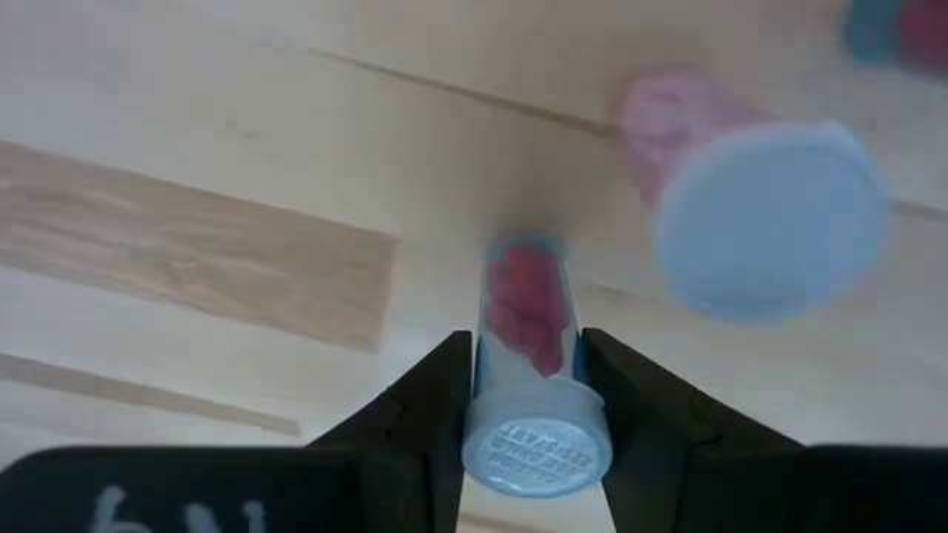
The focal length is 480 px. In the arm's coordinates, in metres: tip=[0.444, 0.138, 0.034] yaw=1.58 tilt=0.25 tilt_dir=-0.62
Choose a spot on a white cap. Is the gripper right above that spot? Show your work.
White cap: pixel (535, 438)
Where the gripper would land: (522, 351)
Offset right in the image ≈ 0.004 m
Offset up in the image ≈ 0.009 m, after correcting for the viewing angle (in raw pixels, the point is below the landing spot)
Image right, in the arm's axes = (cos(yaw), sin(yaw)) = (cos(1.58), sin(1.58)) = (-0.009, 1.000)
Image up, in the arm's axes = (-sin(yaw), cos(yaw)) = (-1.000, -0.009)
Move = offset right × image right + offset up × image up = 0.004 × (-0.009, 1.000) + 0.009 × (-1.000, -0.009) = (-0.009, 0.004) m
Goal = tip + move = (0.444, 0.138) + (-0.009, 0.004) = (0.435, 0.142) m
Distance to move = √((-0.009)² + 0.004²) = 0.010 m
Lined up (within 0.02 m)? 0.010 < 0.02, so yes
